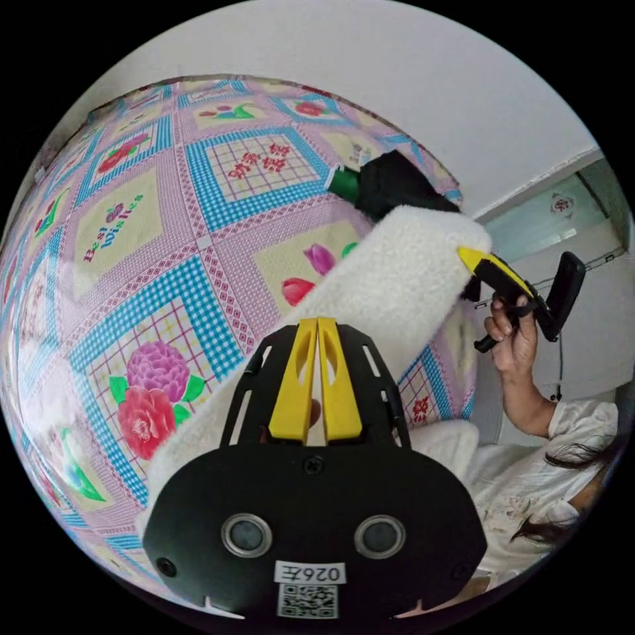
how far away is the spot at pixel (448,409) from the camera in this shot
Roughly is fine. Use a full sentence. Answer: The estimated depth of the spot at pixel (448,409) from the camera is 28 cm.
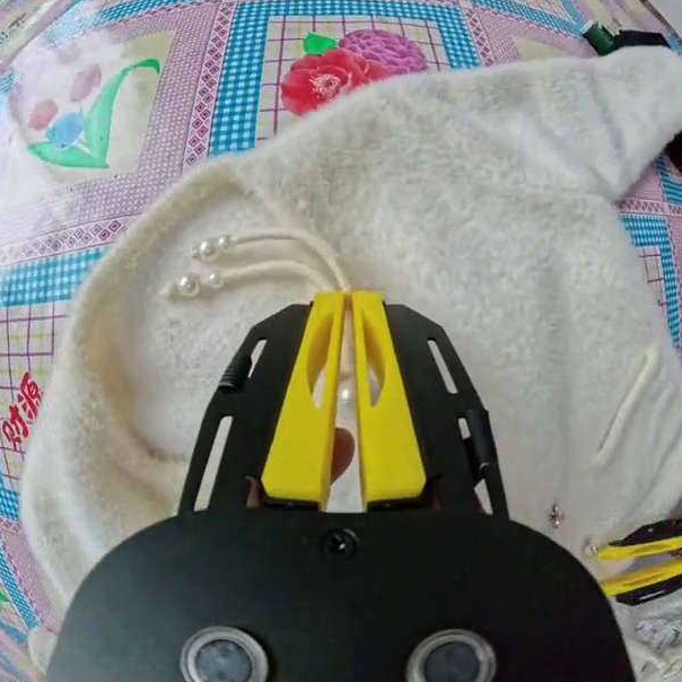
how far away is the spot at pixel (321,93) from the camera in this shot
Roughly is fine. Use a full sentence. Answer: The estimated depth of the spot at pixel (321,93) from the camera is 18 cm.
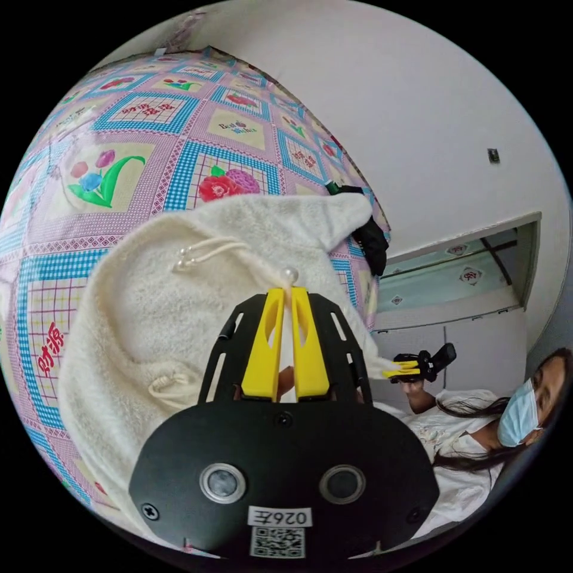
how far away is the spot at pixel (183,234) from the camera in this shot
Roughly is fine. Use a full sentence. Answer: The estimated depth of the spot at pixel (183,234) from the camera is 17 cm.
